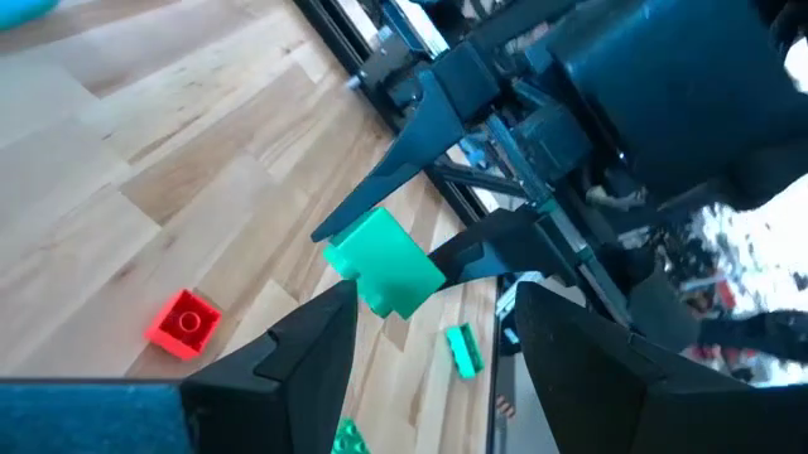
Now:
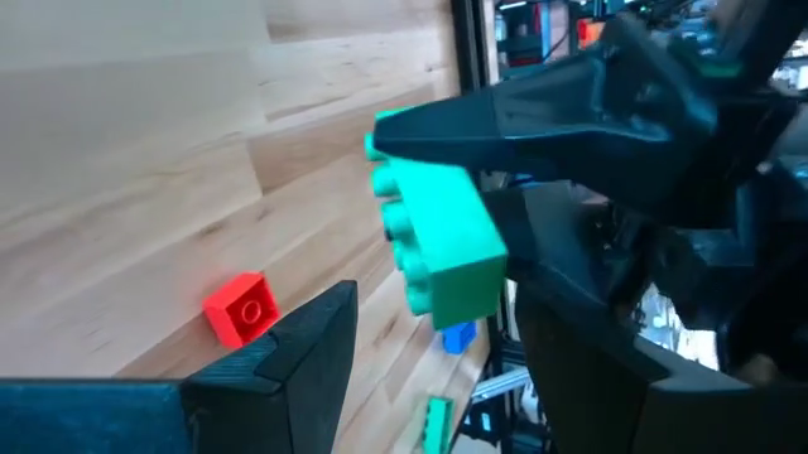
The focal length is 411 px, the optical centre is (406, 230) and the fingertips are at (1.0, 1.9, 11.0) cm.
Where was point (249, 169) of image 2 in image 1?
[136, 210]
